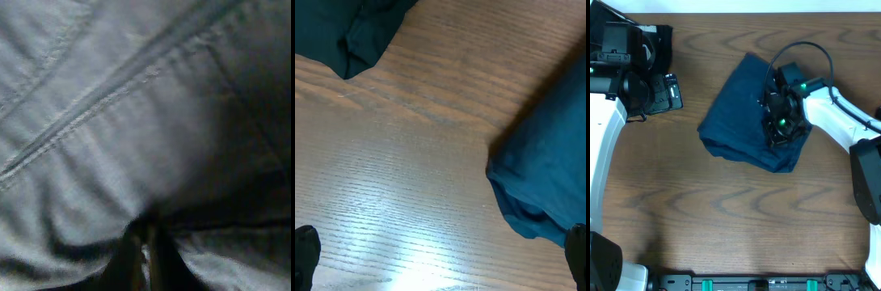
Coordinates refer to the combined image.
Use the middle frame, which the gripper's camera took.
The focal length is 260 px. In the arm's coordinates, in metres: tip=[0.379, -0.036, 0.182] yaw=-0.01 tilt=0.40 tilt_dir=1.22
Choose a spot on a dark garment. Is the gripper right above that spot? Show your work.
Dark garment: pixel (304, 29)
Going straight down, the gripper lands at: (417, 162)
Offset right in the image ≈ -0.097 m
Offset up in the image ≈ 0.120 m
Image right, in the arm's axes = (cos(yaw), sin(yaw)) = (cos(-0.01), sin(-0.01)) = (1.000, -0.010)
Image up, in the arm's axes = (-sin(yaw), cos(yaw)) = (0.010, 1.000)
Move = offset right × image right + offset up × image up = -0.097 × (1.000, -0.010) + 0.120 × (0.010, 1.000) = (-0.096, 0.121) m
Goal = tip + move = (0.379, -0.036) + (-0.096, 0.121) = (0.283, 0.085) m
Length of the move = √((-0.096)² + 0.121²) = 0.154 m
Lined up (within 0.02 m)? 0.154 ≥ 0.02, so no
